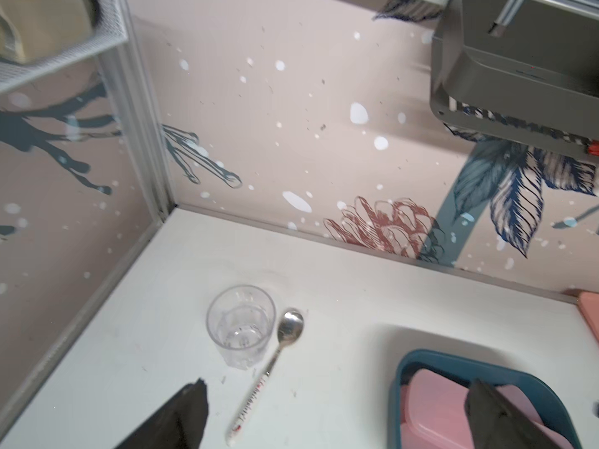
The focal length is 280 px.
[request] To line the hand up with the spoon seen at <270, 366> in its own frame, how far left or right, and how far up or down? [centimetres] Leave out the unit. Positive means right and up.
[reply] (-9.5, -25.1)
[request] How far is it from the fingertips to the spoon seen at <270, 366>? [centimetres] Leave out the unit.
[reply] 34.5
